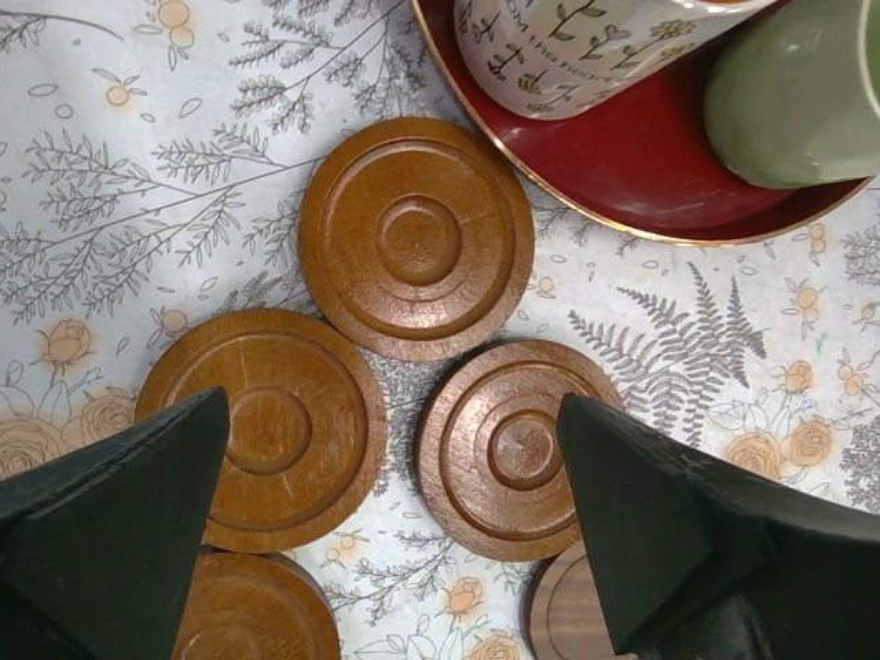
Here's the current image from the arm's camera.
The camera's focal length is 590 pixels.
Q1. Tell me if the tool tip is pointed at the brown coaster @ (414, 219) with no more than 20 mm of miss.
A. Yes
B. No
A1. B

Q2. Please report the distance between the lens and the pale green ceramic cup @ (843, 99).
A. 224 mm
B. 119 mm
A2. A

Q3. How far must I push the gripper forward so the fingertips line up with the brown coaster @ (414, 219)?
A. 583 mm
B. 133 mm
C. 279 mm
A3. B

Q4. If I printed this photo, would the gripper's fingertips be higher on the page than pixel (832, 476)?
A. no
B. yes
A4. B

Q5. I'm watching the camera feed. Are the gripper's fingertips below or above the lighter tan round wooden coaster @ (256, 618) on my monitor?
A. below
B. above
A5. B

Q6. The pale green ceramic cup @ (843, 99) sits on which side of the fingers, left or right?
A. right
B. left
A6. A

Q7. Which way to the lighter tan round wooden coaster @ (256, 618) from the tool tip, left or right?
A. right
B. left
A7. B

